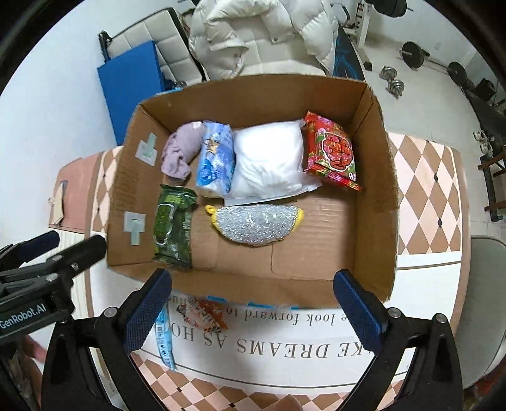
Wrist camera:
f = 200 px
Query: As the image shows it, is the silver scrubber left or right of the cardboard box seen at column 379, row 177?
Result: left
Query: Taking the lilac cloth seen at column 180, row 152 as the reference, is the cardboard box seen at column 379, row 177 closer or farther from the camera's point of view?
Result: closer
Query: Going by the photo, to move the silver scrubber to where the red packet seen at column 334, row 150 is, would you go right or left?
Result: right
